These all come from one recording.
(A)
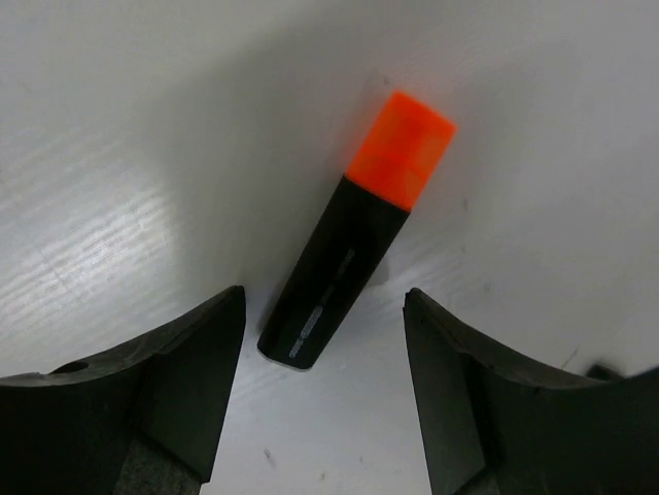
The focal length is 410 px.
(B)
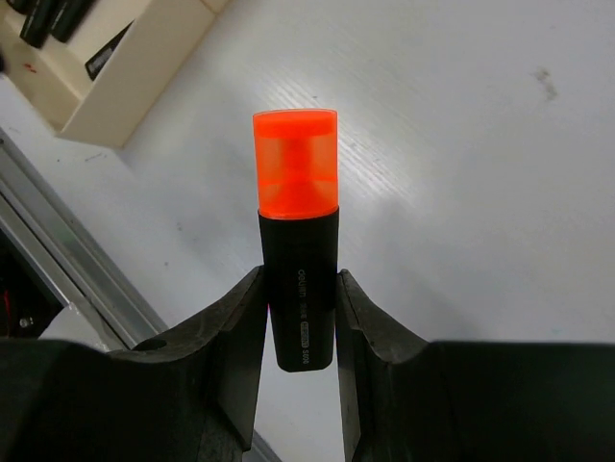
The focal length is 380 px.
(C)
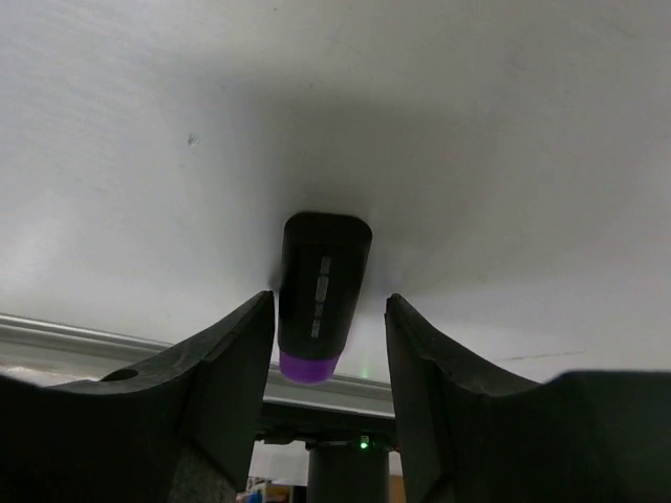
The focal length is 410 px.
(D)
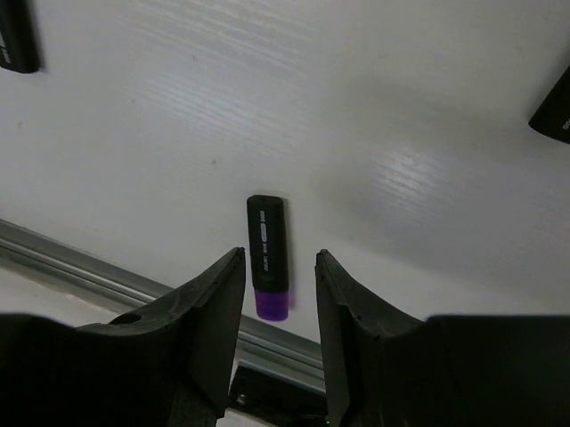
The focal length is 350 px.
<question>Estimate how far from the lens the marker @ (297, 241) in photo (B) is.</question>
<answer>Around 125 millimeters.</answer>
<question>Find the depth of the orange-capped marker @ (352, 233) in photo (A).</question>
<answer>Around 137 millimeters.</answer>
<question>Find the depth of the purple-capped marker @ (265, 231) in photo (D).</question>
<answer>Around 227 millimeters.</answer>
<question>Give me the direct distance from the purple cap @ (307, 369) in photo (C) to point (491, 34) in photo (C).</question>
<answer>Around 136 millimeters.</answer>
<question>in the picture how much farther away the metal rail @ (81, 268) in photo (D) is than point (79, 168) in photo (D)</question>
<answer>Around 72 millimeters.</answer>
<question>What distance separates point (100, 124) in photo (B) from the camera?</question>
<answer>Around 340 millimeters.</answer>
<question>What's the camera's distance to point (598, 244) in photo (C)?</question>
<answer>Around 120 millimeters.</answer>
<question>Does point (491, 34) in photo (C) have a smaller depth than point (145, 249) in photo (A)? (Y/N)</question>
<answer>Y.</answer>
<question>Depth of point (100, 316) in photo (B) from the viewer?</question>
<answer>Around 404 millimeters.</answer>
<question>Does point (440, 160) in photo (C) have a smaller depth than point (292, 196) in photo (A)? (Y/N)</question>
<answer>Y.</answer>
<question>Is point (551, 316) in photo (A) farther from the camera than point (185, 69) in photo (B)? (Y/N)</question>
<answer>N.</answer>
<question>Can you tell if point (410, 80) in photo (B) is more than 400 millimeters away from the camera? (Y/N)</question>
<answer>N.</answer>
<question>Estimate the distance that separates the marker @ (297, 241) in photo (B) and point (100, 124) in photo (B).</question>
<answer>Around 303 millimeters.</answer>
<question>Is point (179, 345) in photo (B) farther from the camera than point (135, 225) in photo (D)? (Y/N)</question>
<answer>N.</answer>
